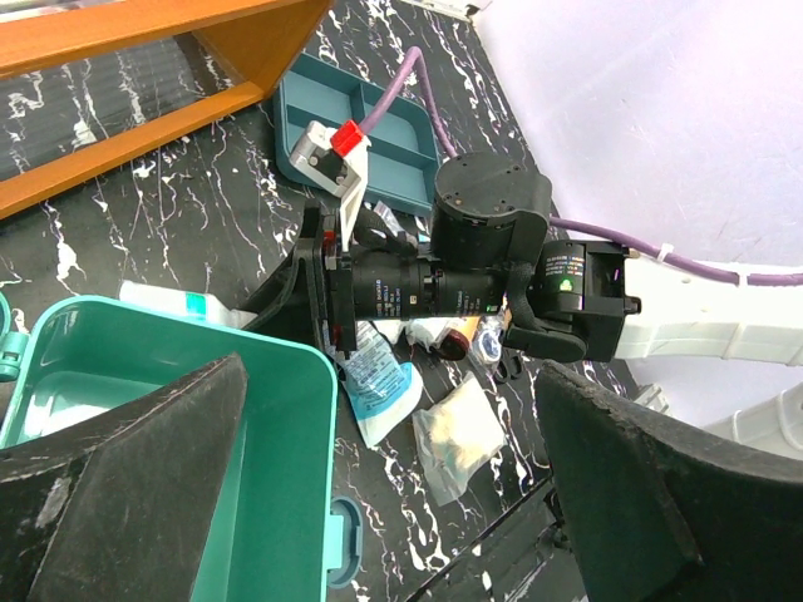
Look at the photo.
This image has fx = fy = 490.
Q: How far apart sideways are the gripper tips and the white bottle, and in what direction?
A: Left: 15.7 cm
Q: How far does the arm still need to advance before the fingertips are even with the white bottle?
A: 15.4 cm
